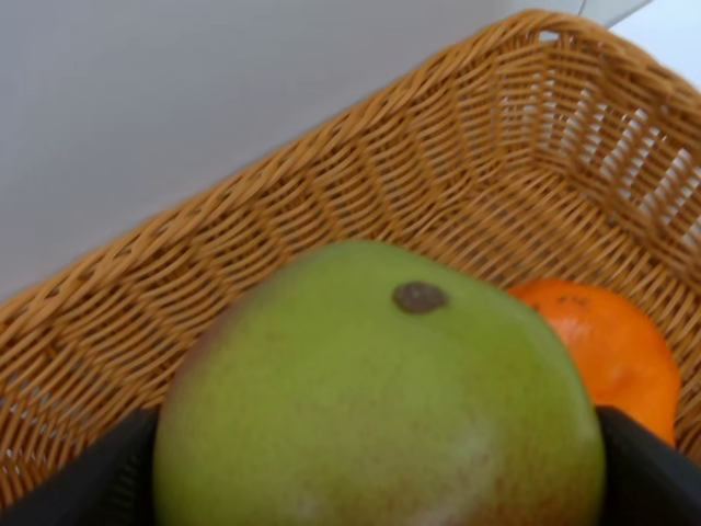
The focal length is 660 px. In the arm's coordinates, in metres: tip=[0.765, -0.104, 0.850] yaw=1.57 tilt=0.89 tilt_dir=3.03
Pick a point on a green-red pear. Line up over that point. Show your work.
Green-red pear: at (378, 407)
Going straight down, the gripper lands at: (376, 429)
Offset right in the image ≈ -0.006 m
Offset up in the image ≈ -0.007 m (measured in the arm's xy plane; from this camera angle, the point appears above the landing spot)
Image right, in the arm's axes = (cos(yaw), sin(yaw)) = (cos(1.57), sin(1.57)) = (0.001, 1.000)
Image up, in the arm's axes = (-sin(yaw), cos(yaw)) = (-1.000, 0.001)
Move = offset right × image right + offset up × image up = -0.006 × (0.001, 1.000) + (-0.007) × (-1.000, 0.001) = (0.007, -0.006) m
Target = tip + move = (0.765, -0.104) + (0.007, -0.006) = (0.772, -0.110) m
Length of the move = √(0.007² + (-0.006)²) = 0.009 m
Lined up already (within 0.02 m)? 0.009 < 0.02, so yes
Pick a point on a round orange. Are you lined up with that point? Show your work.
Round orange: at (608, 345)
Going straight down, the gripper lands at: (376, 429)
Offset right in the image ≈ 0.079 m
Offset up in the image ≈ 0.039 m
Image right, in the arm's axes = (cos(yaw), sin(yaw)) = (cos(1.57), sin(1.57)) = (0.001, 1.000)
Image up, in the arm's axes = (-sin(yaw), cos(yaw)) = (-1.000, 0.001)
Move = offset right × image right + offset up × image up = 0.079 × (0.001, 1.000) + 0.039 × (-1.000, 0.001) = (-0.039, 0.079) m
Target = tip + move = (0.765, -0.104) + (-0.039, 0.079) = (0.726, -0.025) m
Length of the move = √((-0.039)² + 0.079²) = 0.088 m
Lined up (within 0.02 m)? 0.088 ≥ 0.02, so no
